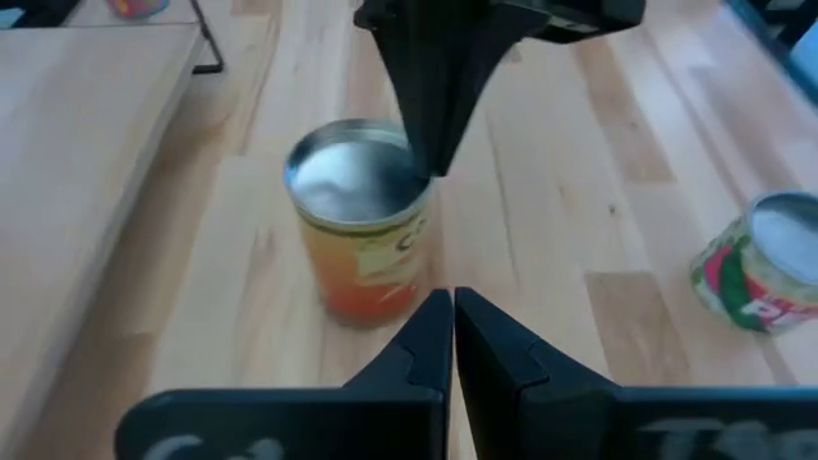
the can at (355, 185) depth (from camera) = 180mm
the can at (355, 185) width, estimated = 60mm
